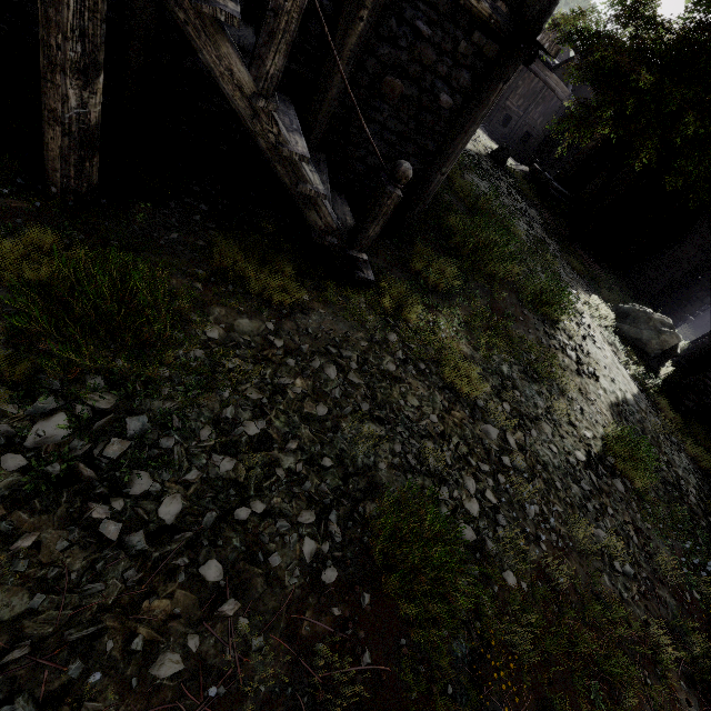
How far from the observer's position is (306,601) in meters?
2.66

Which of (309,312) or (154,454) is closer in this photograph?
(154,454)

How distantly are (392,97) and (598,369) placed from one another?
278 inches

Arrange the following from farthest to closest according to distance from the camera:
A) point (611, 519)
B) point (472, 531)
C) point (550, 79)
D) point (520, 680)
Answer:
point (550, 79) → point (611, 519) → point (472, 531) → point (520, 680)

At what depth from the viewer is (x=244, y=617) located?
7.91ft

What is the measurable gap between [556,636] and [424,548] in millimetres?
1812

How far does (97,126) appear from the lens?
11.6 feet

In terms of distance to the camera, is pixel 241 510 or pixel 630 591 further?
pixel 630 591

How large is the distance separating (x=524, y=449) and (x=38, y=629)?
213 inches

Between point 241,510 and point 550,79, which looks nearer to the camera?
point 241,510

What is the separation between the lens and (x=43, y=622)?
1966 millimetres

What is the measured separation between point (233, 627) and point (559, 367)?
277 inches

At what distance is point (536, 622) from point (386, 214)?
16.3 ft

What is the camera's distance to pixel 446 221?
27.1 feet

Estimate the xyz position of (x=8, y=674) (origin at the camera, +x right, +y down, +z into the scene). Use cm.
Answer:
(-176, 162, 180)

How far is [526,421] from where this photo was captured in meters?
5.80

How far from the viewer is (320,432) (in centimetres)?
367

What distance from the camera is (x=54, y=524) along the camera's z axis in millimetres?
2234

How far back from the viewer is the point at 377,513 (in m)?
3.41

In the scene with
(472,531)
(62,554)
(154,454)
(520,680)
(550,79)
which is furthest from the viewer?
(550,79)

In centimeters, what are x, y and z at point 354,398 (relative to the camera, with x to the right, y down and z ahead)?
(-1, 51, 421)

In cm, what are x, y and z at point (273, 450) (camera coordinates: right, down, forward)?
(-75, 88, 329)

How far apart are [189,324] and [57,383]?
1246 mm
